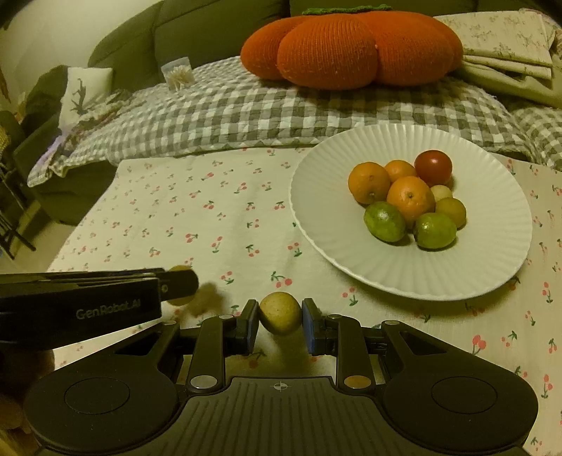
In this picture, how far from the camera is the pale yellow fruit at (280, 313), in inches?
5.0 in
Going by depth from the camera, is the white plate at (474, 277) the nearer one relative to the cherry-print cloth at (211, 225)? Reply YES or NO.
YES
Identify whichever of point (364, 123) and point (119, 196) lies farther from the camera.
Point (119, 196)
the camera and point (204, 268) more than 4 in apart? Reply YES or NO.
YES
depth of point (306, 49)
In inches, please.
9.7 in
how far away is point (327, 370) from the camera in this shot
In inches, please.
6.0 in
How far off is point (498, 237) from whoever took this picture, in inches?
6.0 in
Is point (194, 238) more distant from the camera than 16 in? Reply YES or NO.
NO
